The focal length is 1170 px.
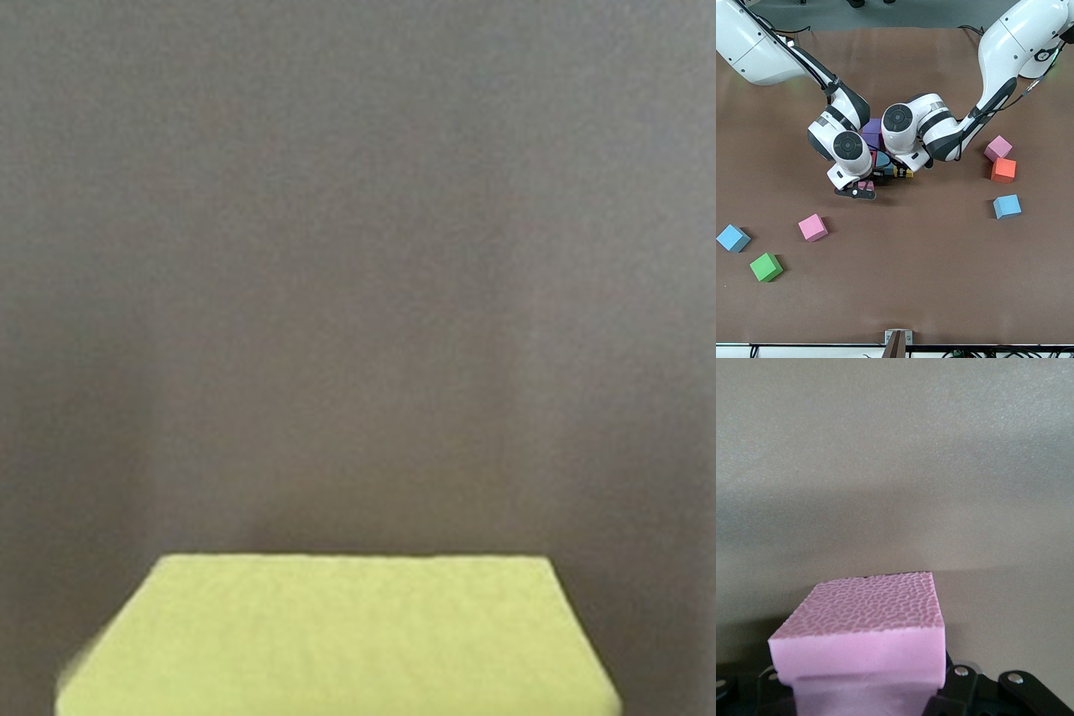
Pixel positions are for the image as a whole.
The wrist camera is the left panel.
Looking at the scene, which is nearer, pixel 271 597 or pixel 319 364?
pixel 271 597

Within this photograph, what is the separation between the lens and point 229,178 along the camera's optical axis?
0.610ft

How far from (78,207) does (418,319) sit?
0.187 ft

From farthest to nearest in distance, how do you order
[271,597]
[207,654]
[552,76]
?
[552,76] > [271,597] > [207,654]

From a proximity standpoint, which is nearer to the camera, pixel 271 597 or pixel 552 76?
pixel 271 597

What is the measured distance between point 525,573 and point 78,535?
2.91 inches

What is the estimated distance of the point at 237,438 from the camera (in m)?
0.19

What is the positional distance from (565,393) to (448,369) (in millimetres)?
19

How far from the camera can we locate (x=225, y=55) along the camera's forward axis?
185 mm

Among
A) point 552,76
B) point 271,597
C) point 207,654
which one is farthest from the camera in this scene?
point 552,76

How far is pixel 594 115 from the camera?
178mm

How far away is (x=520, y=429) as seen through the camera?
0.18 metres

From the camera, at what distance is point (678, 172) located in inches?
6.94

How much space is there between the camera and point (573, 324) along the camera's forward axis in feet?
0.59

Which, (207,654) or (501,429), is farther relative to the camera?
(501,429)

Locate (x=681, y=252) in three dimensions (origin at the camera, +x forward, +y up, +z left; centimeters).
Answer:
(17.7, 1.6, -5.0)

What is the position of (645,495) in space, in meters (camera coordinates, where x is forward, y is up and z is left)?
(0.179, -0.022, -0.045)

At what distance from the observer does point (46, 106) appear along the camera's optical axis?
0.622 feet

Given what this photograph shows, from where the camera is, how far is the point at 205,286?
7.38 inches

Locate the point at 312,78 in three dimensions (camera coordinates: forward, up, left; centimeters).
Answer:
(18.3, 4.3, 0.7)

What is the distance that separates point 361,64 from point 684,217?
2.16 inches
